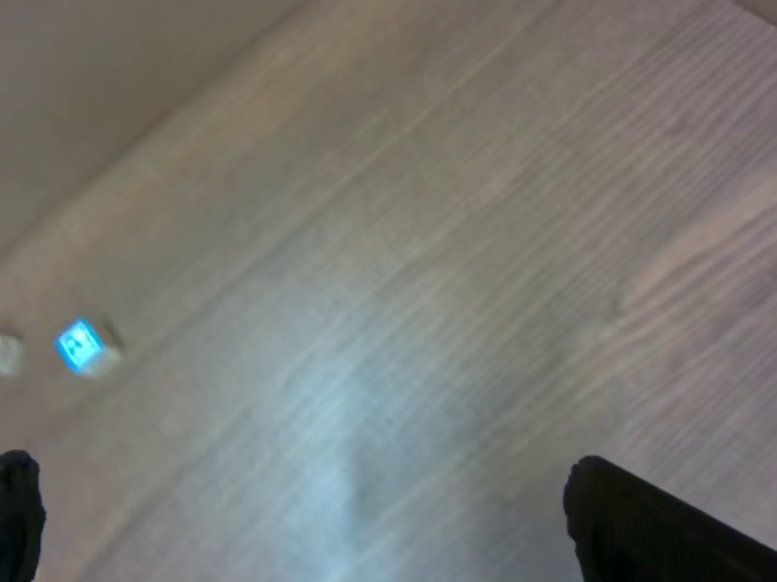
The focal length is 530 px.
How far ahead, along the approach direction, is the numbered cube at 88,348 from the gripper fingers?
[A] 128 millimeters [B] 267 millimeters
[B]
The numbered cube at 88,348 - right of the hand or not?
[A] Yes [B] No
[B]
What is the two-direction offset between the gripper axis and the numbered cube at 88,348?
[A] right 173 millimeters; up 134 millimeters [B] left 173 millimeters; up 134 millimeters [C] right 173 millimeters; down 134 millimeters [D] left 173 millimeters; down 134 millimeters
[D]
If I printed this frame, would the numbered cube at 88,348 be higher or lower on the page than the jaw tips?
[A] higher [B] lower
[A]
